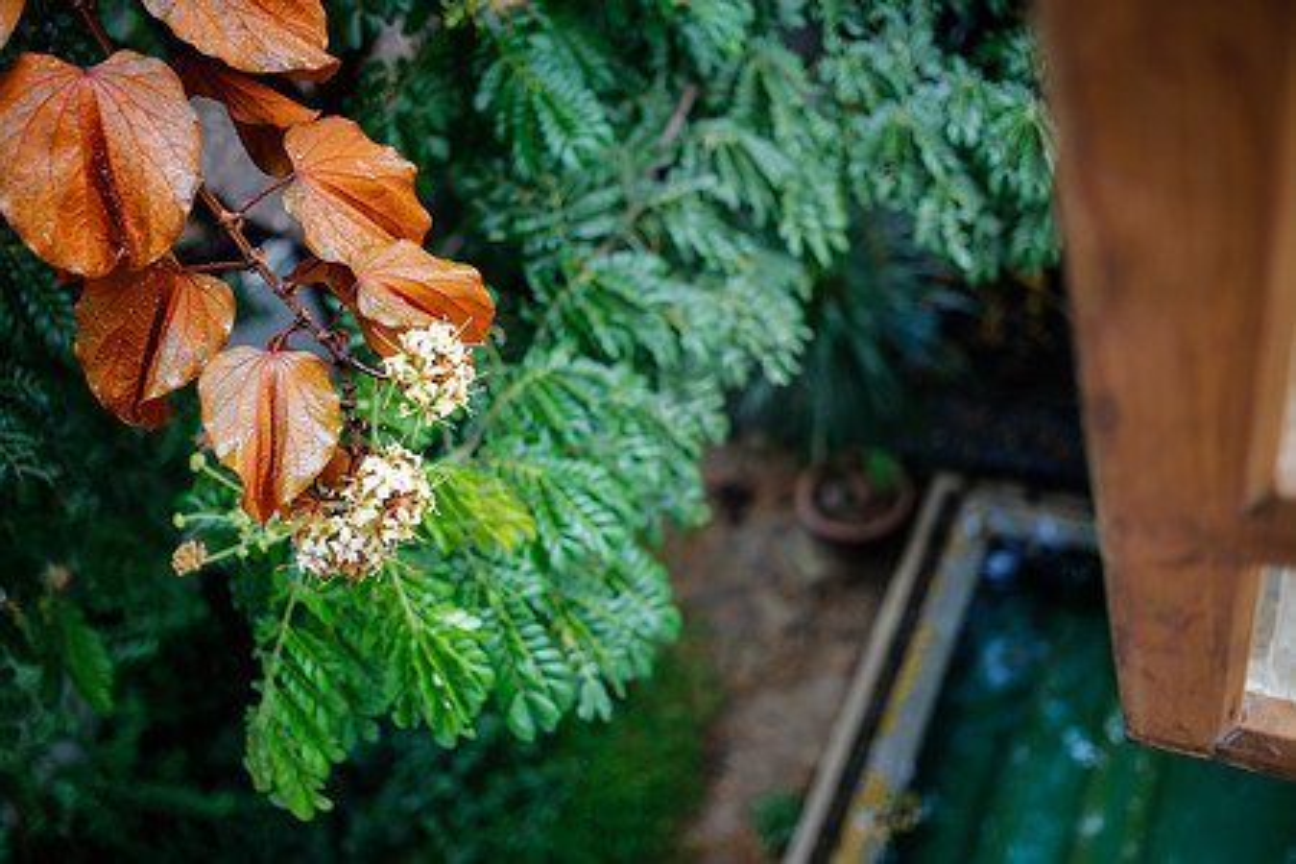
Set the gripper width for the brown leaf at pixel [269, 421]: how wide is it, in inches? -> 2.6
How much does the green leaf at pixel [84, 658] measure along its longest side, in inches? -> 3.3
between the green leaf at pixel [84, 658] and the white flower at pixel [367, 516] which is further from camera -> green leaf
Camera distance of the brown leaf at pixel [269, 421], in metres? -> 0.697
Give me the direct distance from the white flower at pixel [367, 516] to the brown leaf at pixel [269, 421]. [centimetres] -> 6.9
